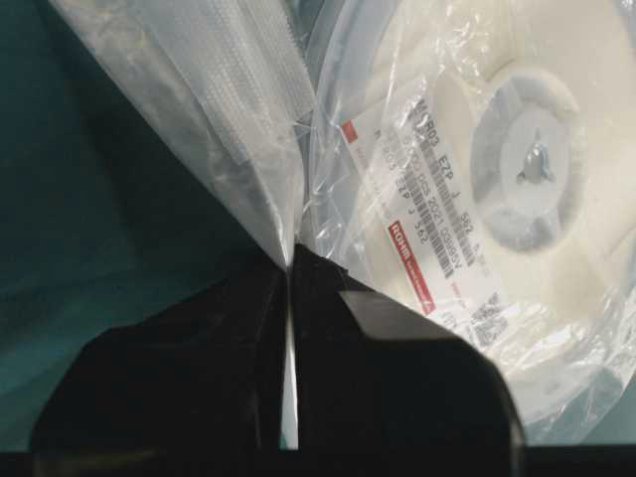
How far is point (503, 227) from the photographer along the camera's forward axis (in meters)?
0.187

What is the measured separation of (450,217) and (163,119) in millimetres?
83

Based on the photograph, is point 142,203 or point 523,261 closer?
point 142,203

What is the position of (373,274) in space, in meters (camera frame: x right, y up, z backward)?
(0.018, -0.011, -0.169)

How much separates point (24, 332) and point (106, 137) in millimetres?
36

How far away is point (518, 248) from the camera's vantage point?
19.0cm

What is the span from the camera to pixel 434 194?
0.172m

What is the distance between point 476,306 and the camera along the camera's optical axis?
18.3 centimetres

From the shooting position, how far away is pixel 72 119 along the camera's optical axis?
0.347 ft

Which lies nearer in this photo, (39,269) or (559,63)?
(39,269)

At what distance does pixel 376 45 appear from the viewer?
0.163 metres

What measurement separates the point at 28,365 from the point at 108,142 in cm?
4.1

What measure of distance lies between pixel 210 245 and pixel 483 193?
8.3 centimetres

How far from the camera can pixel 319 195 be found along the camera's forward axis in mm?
162

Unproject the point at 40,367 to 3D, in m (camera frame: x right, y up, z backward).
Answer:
(-0.046, -0.023, -0.108)

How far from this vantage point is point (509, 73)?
0.182m

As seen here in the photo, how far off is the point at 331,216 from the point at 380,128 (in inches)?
1.04

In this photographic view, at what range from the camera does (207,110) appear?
14.1cm

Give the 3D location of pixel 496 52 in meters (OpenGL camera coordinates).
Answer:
(0.054, 0.052, -0.179)

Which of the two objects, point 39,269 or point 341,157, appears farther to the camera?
point 341,157

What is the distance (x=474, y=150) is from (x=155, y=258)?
10.2 cm
